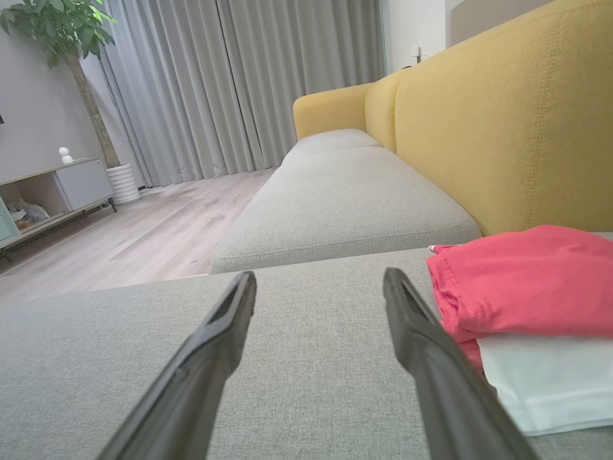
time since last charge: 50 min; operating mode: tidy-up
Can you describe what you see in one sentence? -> I see a living room with a long sofa that has grey seats and a yellow back, some folded red and white fabric on the seat, a potted plant, a low cabinet and grey curtains.
Has the spot at pixel (516,183) got more than 90cm of space between it and the camera? (Y/N) -> N.
Ranking the rounded mustard-yellow backrest @ (544,115) and the ribbed white pot @ (124,183) by distance from the camera, which comes out farther? -> ribbed white pot
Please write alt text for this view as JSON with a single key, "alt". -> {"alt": "Open gripper over a grey sofa seat with a yellow back, folded red and white fabric to the right, and grey curtains behind"}
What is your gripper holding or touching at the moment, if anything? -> It isn't holding anything.
is the camera less than 20cm away from the spot at pixel (401,292)
(Y/N) -> Y.
Would you say the leafy tree @ (57,22) is behind the spot at pixel (113,108), depth-wise, from the camera's view? (Y/N) -> N.
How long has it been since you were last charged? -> 50 minutes
